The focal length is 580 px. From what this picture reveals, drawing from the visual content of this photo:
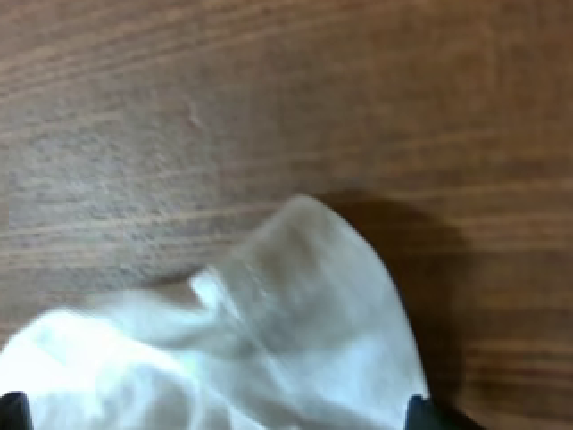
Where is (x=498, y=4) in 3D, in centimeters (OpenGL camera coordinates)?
(3.6, 3.6, -10.1)

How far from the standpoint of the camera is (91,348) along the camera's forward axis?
0.430 feet

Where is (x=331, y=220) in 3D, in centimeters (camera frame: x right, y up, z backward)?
(0.8, -0.1, -11.2)

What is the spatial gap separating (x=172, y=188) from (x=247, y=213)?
0.75 inches

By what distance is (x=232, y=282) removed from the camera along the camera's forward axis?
115 mm

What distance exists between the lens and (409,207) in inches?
4.31

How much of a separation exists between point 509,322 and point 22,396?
0.082 m

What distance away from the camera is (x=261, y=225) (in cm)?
12.0

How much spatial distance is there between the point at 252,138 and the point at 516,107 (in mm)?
49

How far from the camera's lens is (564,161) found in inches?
3.93

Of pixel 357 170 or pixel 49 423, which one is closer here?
pixel 357 170

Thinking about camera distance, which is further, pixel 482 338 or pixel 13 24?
pixel 13 24

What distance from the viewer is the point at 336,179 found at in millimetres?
114

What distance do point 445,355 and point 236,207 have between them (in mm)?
50

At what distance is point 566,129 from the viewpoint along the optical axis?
0.099 m

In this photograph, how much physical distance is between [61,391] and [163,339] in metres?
0.034

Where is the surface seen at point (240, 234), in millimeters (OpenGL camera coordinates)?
(-10, -4, -122)

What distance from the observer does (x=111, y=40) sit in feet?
0.424

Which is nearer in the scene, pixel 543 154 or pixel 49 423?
pixel 543 154

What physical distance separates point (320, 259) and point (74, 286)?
0.219 feet

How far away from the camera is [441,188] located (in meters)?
0.107
